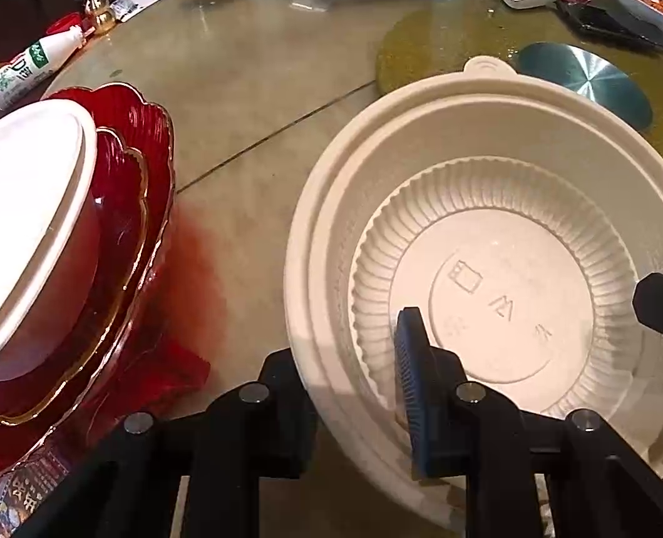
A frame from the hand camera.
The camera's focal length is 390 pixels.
Relative to the camera, the white bowl at (505, 261) sits at a depth of 14 centimetres.
The distance between the camera and the worktop at (254, 122) comes out to 25 centimetres.
The range from the camera to point (335, 186) is 11 centimetres.
Seen from the camera, point (105, 161) lies at a depth of 16 centimetres.
Relative to the camera, point (431, 390) sits at a depth of 8 centimetres.
Straight-line distance, point (335, 186) to the worktop at (254, 122): 18 centimetres.
